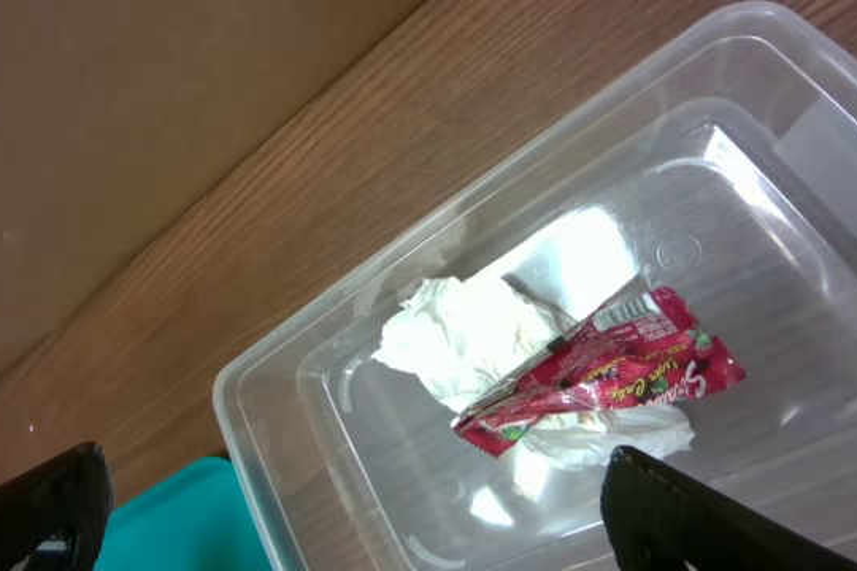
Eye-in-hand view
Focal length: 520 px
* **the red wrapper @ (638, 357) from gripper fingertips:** 20.6 centimetres
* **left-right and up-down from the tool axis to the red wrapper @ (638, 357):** right by 13.7 centimetres and down by 6.4 centimetres
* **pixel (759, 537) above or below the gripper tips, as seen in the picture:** below
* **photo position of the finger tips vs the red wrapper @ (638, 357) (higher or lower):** lower
